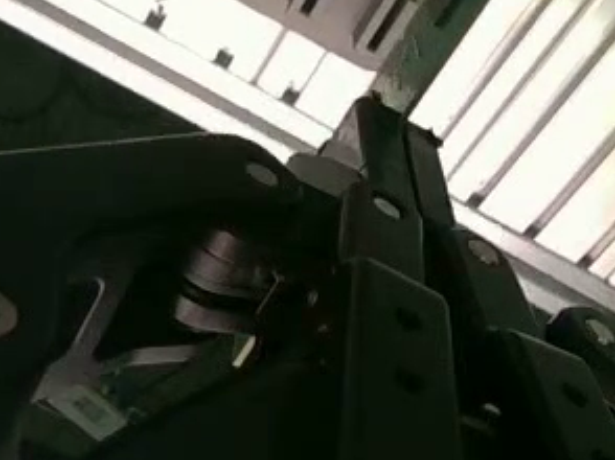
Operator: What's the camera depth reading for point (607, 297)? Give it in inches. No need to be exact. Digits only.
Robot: 20
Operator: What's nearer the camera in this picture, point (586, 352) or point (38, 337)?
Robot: point (38, 337)
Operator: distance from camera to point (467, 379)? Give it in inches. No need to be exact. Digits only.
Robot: 4
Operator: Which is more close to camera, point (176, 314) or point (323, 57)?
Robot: point (176, 314)
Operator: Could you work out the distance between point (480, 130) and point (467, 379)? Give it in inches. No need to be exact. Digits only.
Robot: 14
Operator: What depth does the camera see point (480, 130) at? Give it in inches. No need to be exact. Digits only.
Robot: 17
